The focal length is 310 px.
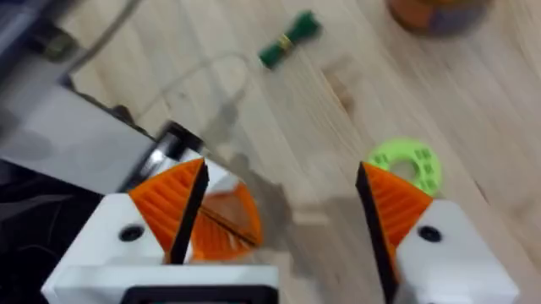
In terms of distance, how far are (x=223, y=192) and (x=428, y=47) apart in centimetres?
35.0

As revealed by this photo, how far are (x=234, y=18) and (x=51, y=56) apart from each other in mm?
350

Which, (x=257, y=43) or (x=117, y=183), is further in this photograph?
(x=257, y=43)

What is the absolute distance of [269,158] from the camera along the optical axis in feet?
1.448

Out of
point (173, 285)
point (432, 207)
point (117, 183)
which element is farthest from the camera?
point (117, 183)

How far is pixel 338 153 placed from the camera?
1.394ft

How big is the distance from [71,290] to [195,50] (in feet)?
1.467

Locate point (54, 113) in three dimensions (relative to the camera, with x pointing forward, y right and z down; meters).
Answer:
(0.198, -0.141, -0.022)

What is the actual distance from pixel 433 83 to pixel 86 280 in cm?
44.1

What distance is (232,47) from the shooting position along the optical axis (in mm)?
480

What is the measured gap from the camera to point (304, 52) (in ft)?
1.499

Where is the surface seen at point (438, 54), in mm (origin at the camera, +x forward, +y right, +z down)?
(422, 225, -128)

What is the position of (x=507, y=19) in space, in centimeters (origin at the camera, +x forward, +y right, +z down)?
(41.4, 31.3, -17.2)

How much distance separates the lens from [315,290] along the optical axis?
40.5 centimetres

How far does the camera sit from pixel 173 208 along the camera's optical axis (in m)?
0.139

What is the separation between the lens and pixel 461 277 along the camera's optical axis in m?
0.102

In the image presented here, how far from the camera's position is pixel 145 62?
0.504 metres

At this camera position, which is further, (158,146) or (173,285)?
(158,146)

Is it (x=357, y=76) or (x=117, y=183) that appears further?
(x=357, y=76)

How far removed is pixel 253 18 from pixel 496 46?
343 mm

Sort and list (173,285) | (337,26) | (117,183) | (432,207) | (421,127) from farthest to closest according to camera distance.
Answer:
(337,26), (421,127), (117,183), (432,207), (173,285)

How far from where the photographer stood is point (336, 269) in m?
0.404

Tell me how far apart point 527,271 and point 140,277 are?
447mm
